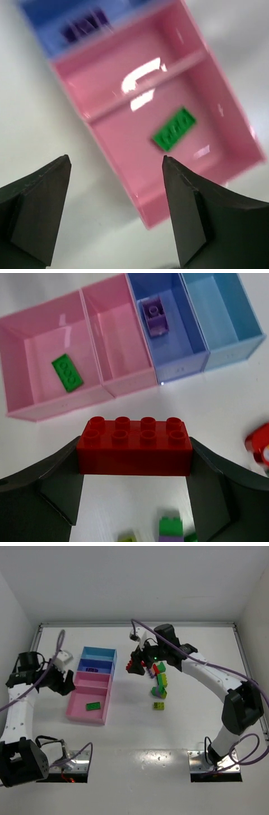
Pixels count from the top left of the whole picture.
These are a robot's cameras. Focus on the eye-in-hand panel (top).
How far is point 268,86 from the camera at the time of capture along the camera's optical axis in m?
0.337

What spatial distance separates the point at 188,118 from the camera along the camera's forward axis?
1.039 feet

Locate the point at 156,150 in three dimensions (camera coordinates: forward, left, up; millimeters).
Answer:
(324, -32, -24)

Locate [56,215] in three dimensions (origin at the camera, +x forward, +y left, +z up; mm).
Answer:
(119, 43, -45)

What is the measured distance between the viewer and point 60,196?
0.128 metres

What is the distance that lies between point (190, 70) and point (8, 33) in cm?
26.1

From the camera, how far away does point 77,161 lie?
0.316 meters

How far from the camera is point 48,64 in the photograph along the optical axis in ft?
1.005

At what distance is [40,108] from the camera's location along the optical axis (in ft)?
1.011

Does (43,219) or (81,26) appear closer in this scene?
(43,219)

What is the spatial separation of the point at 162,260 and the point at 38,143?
25.6cm

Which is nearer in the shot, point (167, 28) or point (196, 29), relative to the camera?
point (196, 29)

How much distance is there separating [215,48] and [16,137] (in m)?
0.320

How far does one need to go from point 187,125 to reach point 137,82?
0.095 meters

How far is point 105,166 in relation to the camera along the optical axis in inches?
12.61

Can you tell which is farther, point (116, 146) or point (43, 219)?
point (116, 146)

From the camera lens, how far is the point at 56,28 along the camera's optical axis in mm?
302
